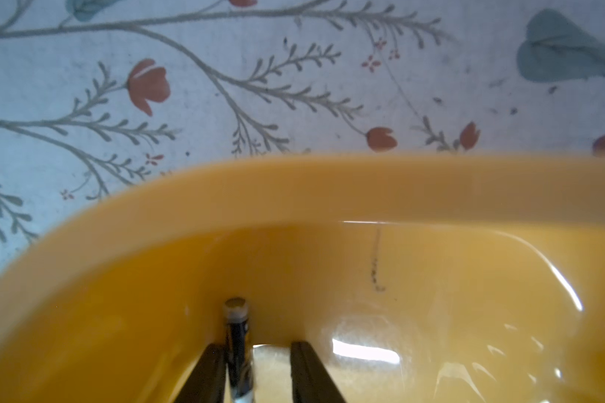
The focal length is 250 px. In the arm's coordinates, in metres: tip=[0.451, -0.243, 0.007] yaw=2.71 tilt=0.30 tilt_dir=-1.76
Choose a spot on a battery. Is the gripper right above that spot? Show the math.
Battery: at (240, 367)
Going straight down, the gripper lands at: (265, 356)
Gap right in the image ≈ -0.008 m
Gap up in the image ≈ 0.001 m
Image right, in the arm's axes = (cos(yaw), sin(yaw)) = (cos(2.71), sin(2.71)) = (-0.908, 0.418)
Image up, in the arm's axes = (-sin(yaw), cos(yaw)) = (-0.418, -0.908)
Move = gap right × image right + gap up × image up = -0.008 × (-0.908, 0.418) + 0.001 × (-0.418, -0.908) = (0.007, -0.004) m
Target = tip + move = (0.451, -0.243) + (0.007, -0.004) = (0.458, -0.247) m
Length of the move = √(0.007² + (-0.004)²) = 0.008 m
Lined up (within 0.02 m)? 0.008 < 0.02, so yes
